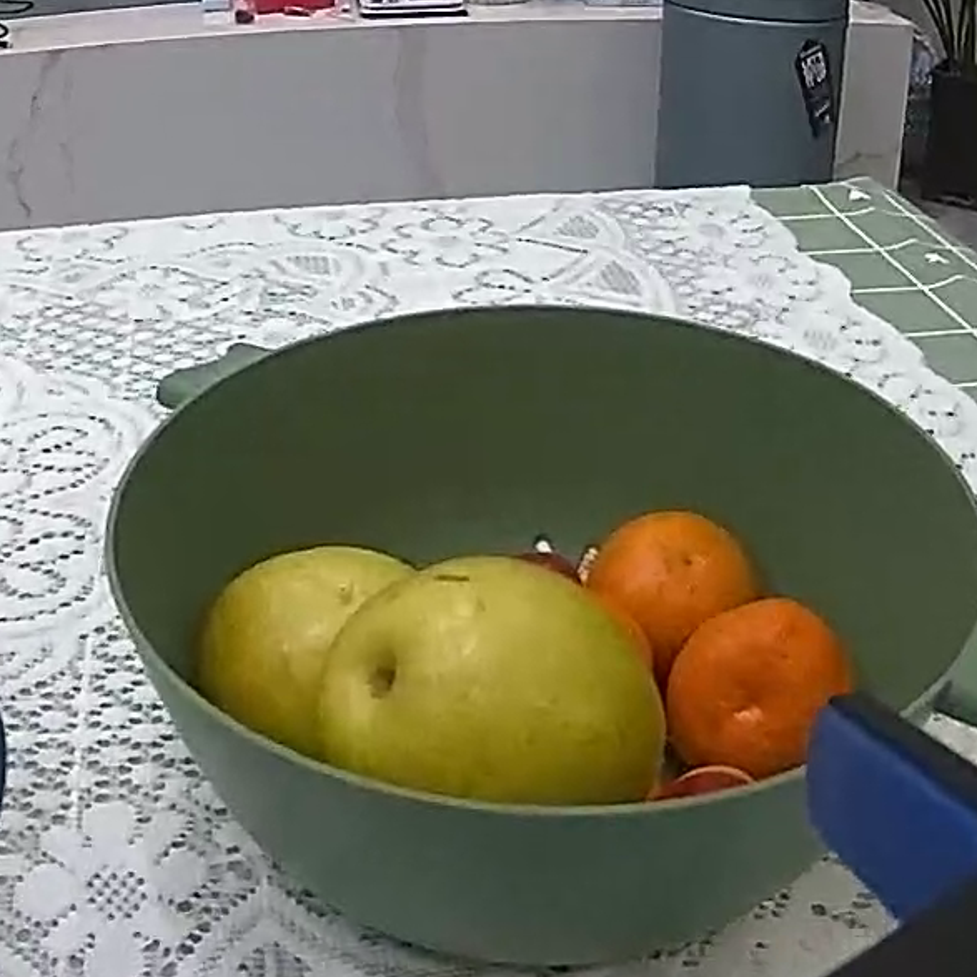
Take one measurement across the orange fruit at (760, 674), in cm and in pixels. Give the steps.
True size ≈ 4.5 cm
Edge pixels: (703, 765), (803, 606)
Apparent size = √((803 − 703)² + (765 − 606)²) = 188 px
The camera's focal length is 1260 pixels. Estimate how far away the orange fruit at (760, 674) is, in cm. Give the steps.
Distance = focal length × true size ÷ apparent size = 1260 × 4.5 ÷ 188 = 30.2 cm
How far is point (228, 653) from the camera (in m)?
0.273
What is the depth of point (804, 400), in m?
0.325
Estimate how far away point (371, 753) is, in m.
0.210
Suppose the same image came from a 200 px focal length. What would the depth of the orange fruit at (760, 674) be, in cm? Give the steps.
Distance = focal length × true size ÷ apparent size = 200 × 4.5 ÷ 188 = 4.8 cm
